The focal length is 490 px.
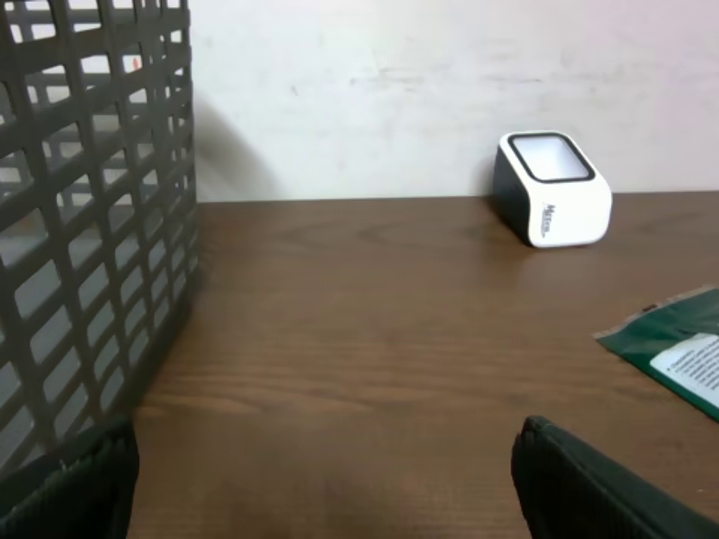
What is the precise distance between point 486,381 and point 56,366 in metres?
0.265

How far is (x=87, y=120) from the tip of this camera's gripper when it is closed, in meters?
0.186

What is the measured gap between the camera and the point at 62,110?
186mm

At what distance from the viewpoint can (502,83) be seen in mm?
569

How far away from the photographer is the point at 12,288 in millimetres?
165

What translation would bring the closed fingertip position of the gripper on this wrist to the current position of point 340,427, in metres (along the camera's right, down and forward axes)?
(-0.004, 0.065, 0.210)

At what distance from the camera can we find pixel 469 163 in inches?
24.17

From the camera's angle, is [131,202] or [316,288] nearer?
[131,202]

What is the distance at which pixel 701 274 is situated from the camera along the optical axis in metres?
0.474

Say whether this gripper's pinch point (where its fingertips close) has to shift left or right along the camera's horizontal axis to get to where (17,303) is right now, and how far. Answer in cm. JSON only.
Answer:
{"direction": "left", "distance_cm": 12.2}

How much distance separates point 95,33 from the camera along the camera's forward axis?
8.06 inches

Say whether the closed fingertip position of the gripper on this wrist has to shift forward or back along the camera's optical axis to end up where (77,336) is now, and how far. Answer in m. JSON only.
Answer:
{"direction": "forward", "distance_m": 0.117}

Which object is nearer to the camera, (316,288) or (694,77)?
(316,288)

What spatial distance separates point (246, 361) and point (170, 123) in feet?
0.569

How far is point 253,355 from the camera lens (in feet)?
1.183

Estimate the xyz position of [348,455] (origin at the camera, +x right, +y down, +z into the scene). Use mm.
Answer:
(-7, 110, 287)

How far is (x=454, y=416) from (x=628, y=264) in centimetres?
28.1

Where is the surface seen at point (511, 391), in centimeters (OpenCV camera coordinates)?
(10.2, 8.3, 33.7)

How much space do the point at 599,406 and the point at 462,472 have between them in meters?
0.112

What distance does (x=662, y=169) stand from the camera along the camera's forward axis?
0.638 m

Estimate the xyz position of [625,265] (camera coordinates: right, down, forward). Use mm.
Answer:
(255, -4, 488)

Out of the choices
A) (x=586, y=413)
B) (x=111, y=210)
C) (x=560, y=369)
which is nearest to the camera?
(x=111, y=210)

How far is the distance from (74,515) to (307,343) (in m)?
0.302

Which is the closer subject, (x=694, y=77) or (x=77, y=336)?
(x=77, y=336)

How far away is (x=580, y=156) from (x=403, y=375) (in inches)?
13.23

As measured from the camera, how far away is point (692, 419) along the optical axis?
32.0 cm

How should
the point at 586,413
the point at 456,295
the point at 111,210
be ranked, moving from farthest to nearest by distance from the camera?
the point at 456,295 → the point at 586,413 → the point at 111,210
